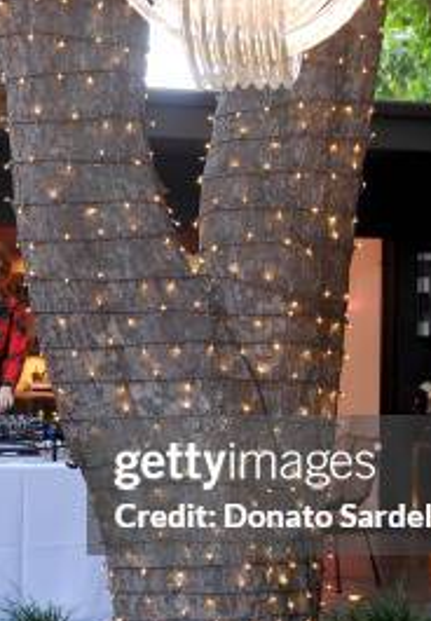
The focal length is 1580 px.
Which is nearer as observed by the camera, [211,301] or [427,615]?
[211,301]

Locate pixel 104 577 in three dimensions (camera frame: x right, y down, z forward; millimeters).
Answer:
(-435, 1042, 6211)

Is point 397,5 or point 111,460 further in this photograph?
point 397,5

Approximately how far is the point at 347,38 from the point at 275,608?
59.3 inches

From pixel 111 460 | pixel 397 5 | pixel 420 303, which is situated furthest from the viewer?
pixel 420 303

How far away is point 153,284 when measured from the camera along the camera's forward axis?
403 cm

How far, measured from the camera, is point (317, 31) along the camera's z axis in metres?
2.86

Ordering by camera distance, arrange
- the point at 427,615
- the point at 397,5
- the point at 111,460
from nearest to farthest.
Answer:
the point at 111,460 < the point at 427,615 < the point at 397,5

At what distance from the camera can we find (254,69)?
275cm

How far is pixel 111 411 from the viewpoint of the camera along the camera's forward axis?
4.03 metres

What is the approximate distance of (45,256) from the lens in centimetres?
405

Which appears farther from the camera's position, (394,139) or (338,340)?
(394,139)

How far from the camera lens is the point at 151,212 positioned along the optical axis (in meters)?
4.08

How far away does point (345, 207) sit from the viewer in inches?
168

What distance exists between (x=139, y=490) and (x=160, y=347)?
1.19ft

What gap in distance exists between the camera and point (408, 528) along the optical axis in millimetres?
11170

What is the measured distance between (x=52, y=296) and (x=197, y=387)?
44 centimetres

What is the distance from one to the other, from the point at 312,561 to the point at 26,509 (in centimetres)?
218

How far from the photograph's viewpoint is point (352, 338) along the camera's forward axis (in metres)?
13.9

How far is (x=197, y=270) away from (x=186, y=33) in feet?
4.98

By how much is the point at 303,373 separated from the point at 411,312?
8.74m

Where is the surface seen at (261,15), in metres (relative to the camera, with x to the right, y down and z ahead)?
(0.08, -0.50, 2.65)

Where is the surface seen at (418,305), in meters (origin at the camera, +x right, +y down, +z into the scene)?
(1.63, -0.04, 12.80)
